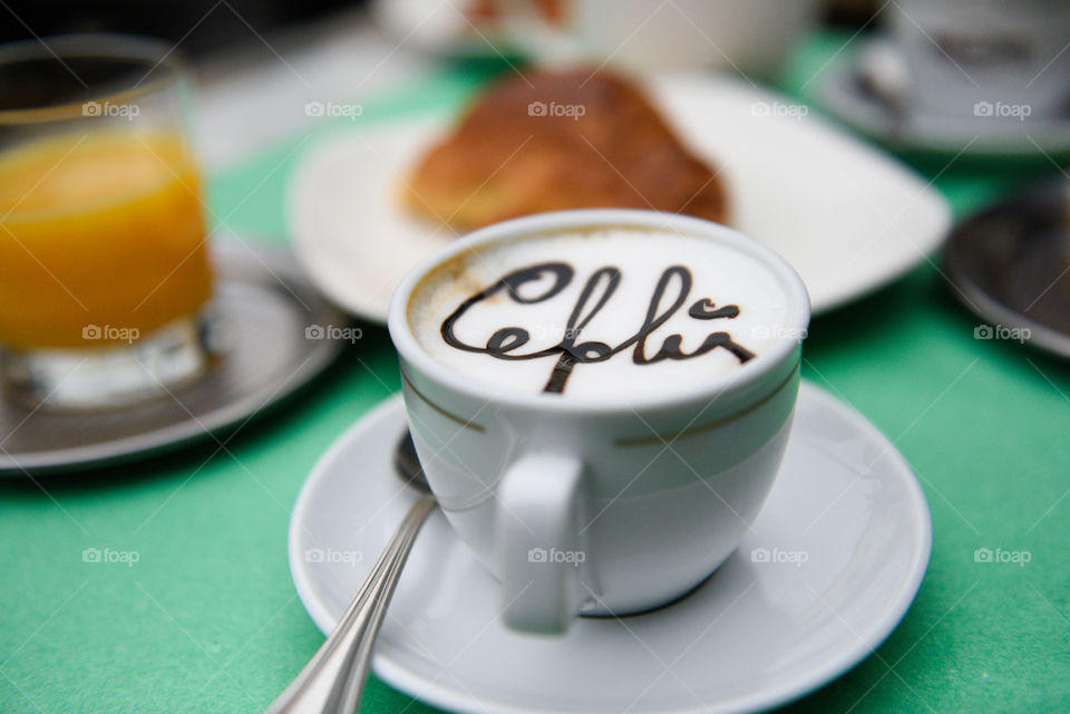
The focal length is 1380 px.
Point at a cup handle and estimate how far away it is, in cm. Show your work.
Pixel: (541, 542)
Edge pixels: (541, 632), (543, 453)
Size in pixels = √((543 − 541)² + (632 − 453)²) = 179 px
Actual size ≈ 3.6 cm
Depth = focal length × actual size / size in pixels = 1380 × 3.6 / 179 = 27.8 cm
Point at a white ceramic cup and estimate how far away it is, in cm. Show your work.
Pixel: (600, 456)
Edge pixels: (433, 490), (790, 416)
Size in pixels = √((790 − 433)² + (490 − 416)²) = 365 px
Actual size ≈ 7.8 cm
Depth = focal length × actual size / size in pixels = 1380 × 7.8 / 365 = 29.5 cm
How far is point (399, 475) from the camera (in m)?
0.359
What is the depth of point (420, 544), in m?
0.340
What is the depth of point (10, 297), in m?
0.427
